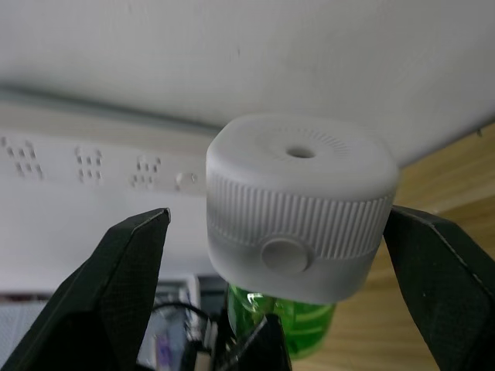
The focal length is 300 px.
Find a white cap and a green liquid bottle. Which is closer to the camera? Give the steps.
White cap: at (302, 187), depth ≈ 7.4 cm
Green liquid bottle: at (305, 321), depth ≈ 10.4 cm
Depths: 7.4 < 10.4
Closer to the camera: white cap
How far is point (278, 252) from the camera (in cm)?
8.1
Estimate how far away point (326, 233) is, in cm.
7.7
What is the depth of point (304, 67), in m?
0.188
